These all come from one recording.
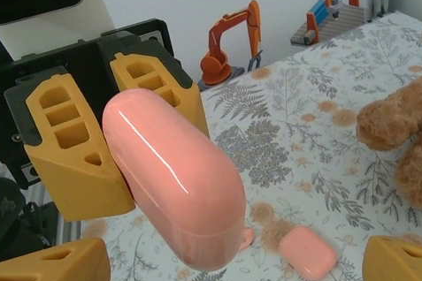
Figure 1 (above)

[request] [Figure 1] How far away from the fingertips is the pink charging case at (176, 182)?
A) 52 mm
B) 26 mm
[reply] B
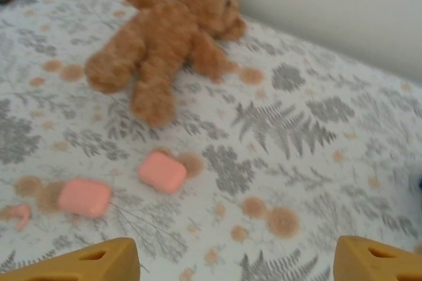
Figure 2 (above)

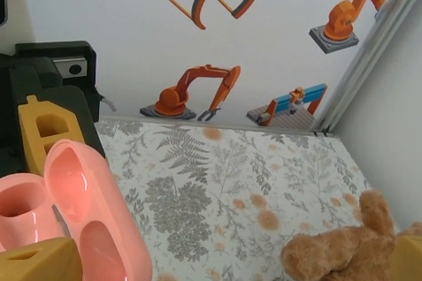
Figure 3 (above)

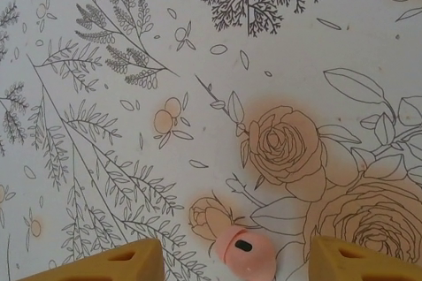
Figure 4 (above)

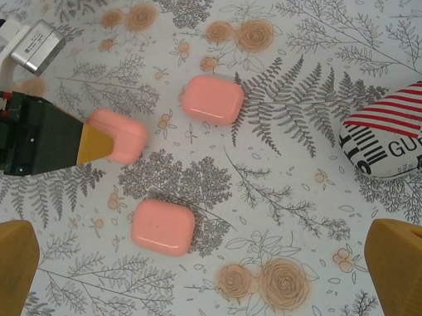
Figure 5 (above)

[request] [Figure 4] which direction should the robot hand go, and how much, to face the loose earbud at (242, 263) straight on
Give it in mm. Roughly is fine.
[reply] Right by 2 mm, then down by 15 mm
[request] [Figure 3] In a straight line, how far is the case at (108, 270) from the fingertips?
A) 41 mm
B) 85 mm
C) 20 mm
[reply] A
